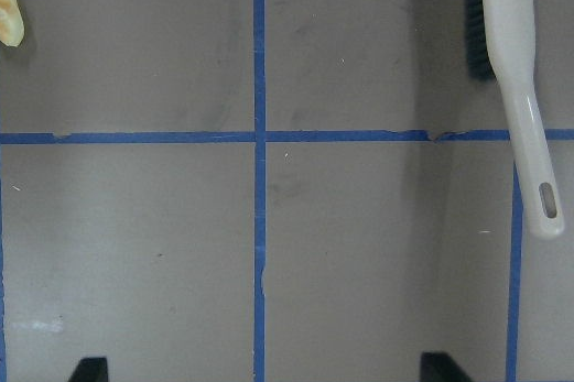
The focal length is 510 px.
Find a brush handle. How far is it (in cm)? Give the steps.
Position in the image: (538, 189)
Edges: (518, 83), (548, 238)
Size in the image = sqrt((548 - 518)^2 + (238 - 83)^2) = 158 px
Physical size ≈ 12.4 cm
Depth = focal length * physical size / size in the image = 510 * 12.4 / 158 = 40.0 cm
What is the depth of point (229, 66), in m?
0.464
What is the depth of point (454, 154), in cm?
46.8
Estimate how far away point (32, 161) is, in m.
0.470
